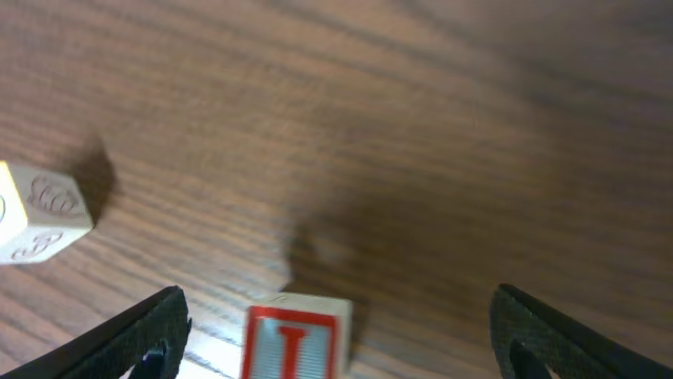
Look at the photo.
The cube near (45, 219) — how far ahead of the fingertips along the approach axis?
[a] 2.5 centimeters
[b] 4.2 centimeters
b
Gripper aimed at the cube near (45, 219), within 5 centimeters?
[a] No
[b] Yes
a
